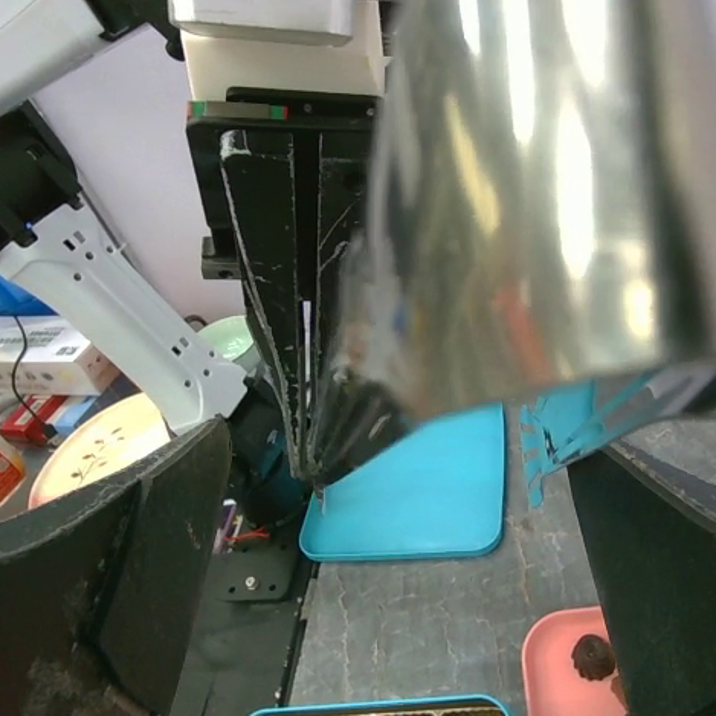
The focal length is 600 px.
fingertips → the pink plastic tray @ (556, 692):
13.4 inches
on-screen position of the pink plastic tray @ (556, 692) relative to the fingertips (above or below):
below
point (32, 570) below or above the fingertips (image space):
below
